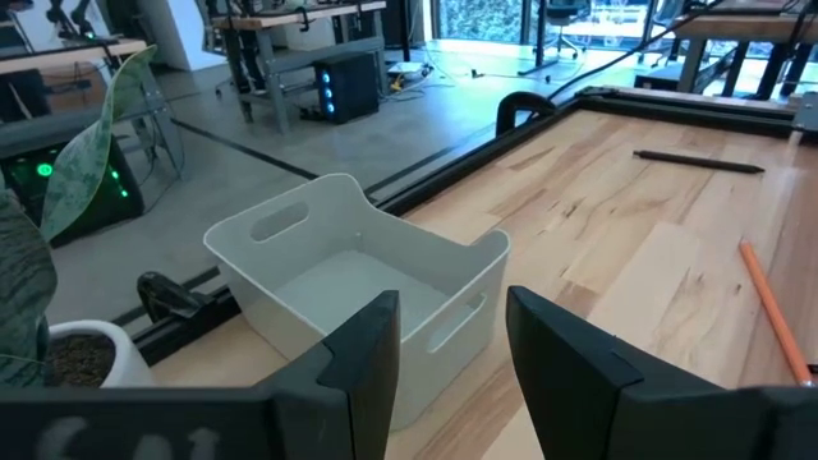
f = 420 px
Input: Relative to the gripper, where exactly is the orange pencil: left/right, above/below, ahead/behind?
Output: right 24.4 centimetres, then down 11.3 centimetres, then forward 13.4 centimetres
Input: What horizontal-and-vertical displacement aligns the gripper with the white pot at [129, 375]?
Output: left 15.8 centimetres, then down 8.7 centimetres
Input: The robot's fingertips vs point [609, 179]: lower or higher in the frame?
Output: lower
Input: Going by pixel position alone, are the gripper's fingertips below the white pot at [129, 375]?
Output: no
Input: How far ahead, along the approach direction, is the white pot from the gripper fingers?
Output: about 7.8 centimetres
